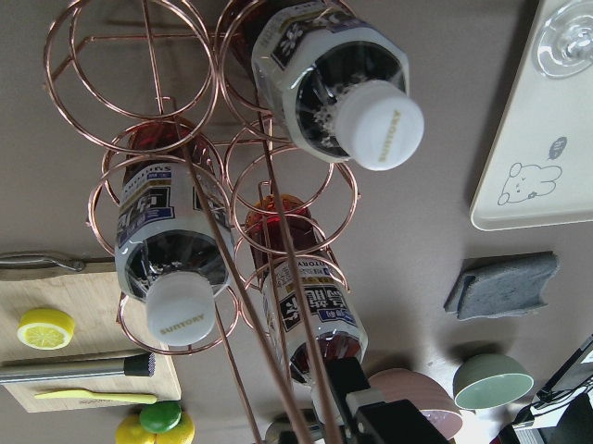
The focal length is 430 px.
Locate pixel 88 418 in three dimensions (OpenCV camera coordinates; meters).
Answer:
(-0.360, 0.336, 0.741)

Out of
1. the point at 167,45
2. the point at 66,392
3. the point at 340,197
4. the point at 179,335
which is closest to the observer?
the point at 179,335

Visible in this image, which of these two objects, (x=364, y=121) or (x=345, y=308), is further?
(x=345, y=308)

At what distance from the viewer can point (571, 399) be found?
3.118 ft

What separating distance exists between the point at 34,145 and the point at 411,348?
0.596 metres

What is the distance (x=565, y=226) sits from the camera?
533 mm

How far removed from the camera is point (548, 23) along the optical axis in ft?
1.136

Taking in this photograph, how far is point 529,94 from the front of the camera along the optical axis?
39.4 cm

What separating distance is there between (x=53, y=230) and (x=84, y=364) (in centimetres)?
22.6

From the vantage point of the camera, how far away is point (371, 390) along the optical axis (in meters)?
0.203

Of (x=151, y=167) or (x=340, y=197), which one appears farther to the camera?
(x=340, y=197)

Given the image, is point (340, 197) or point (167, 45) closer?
point (167, 45)

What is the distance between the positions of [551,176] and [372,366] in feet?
1.390

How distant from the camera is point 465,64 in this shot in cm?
36.8

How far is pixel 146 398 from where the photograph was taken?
2.198ft

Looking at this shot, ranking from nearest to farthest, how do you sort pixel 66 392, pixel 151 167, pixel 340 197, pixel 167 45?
pixel 151 167
pixel 167 45
pixel 340 197
pixel 66 392

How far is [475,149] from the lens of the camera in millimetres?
434

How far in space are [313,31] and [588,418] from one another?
1.083 metres

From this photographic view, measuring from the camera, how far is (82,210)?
1.411 ft

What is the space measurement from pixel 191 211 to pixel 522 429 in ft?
3.699

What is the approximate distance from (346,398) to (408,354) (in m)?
0.555

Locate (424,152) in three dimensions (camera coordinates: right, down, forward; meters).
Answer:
(0.127, -0.072, 0.429)

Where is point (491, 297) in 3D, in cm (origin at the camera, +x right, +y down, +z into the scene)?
(27.3, 10.2, 60.4)
